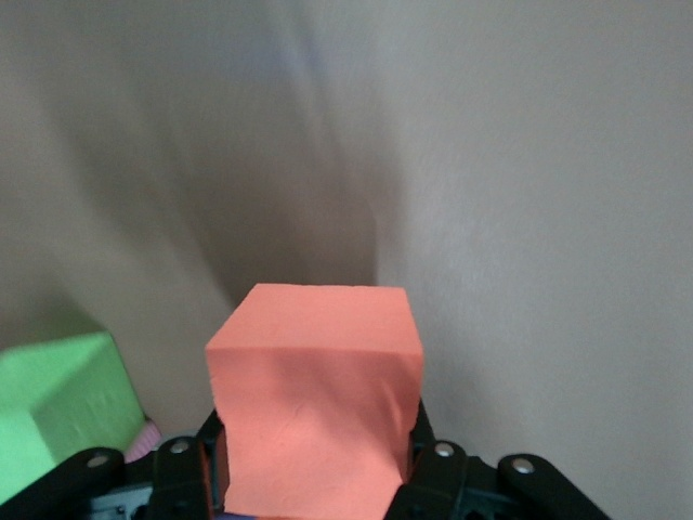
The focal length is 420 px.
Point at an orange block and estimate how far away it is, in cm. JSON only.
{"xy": [316, 365], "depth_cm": 11.4}
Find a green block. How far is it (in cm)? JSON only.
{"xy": [68, 398], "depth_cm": 18.6}
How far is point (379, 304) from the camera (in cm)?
14.7
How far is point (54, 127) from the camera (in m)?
0.18
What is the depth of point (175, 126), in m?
0.18
